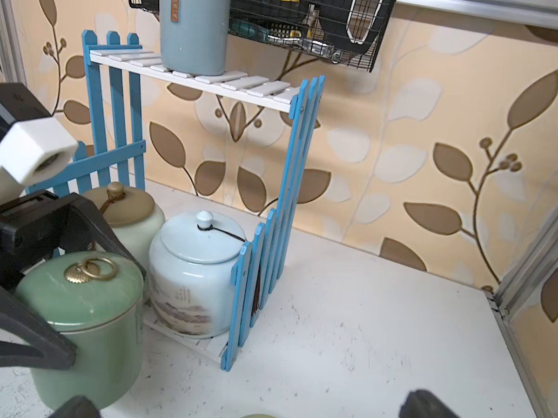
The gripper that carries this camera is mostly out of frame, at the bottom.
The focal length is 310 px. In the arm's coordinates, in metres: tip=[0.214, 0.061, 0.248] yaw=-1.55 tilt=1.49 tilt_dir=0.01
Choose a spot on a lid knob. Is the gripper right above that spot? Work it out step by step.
Lid knob: at (205, 217)
Spot straight below the gripper: below the image
Error right in the image ≈ -0.038 m
Error up in the image ≈ 0.254 m
Image right, in the arm's axes = (cos(yaw), sin(yaw)) = (cos(-1.55), sin(-1.55)) = (0.021, -1.000)
Image up, in the arm's axes = (-sin(yaw), cos(yaw)) = (1.000, 0.021)
Move = error right × image right + error up × image up = -0.038 × (0.021, -1.000) + 0.254 × (1.000, 0.021) = (0.253, 0.043) m
Target = tip + move = (0.214, 0.061) + (0.253, 0.043) = (0.467, 0.104) m
Length of the move = √(0.253² + 0.043²) = 0.257 m
Lined up (within 0.02 m)? 0.257 ≥ 0.02, so no
